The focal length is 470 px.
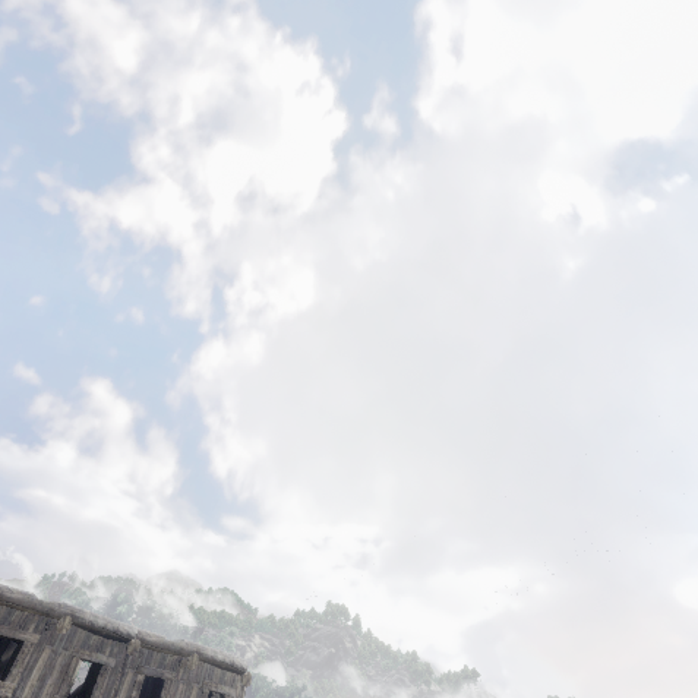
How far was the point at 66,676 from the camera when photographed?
42.2 feet

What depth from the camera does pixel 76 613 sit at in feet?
44.7

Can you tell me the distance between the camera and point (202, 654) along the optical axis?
15773 millimetres

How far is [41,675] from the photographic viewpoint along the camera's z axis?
12497 mm

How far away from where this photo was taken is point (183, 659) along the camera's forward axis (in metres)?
15.2

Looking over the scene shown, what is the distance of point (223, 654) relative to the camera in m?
16.3

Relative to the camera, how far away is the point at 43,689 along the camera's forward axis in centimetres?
1239

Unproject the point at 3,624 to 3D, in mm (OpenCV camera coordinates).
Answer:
(-9436, 7414, 12326)

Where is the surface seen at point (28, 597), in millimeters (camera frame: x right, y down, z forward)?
(-9170, 7013, 12918)

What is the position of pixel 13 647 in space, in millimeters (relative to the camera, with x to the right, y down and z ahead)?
(-11473, 10078, 15482)

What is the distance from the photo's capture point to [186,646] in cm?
1553

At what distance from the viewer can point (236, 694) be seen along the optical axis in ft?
52.9
